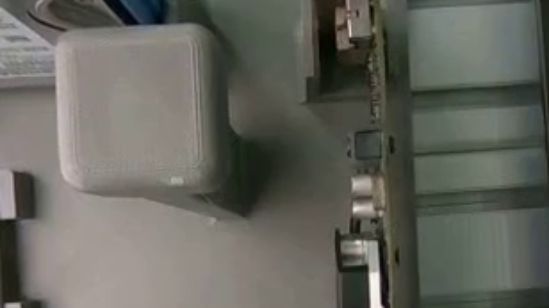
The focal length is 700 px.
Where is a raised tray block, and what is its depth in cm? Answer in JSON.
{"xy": [147, 113], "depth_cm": 12.3}
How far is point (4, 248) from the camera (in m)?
0.256
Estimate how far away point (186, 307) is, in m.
0.265
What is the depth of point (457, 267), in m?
0.272
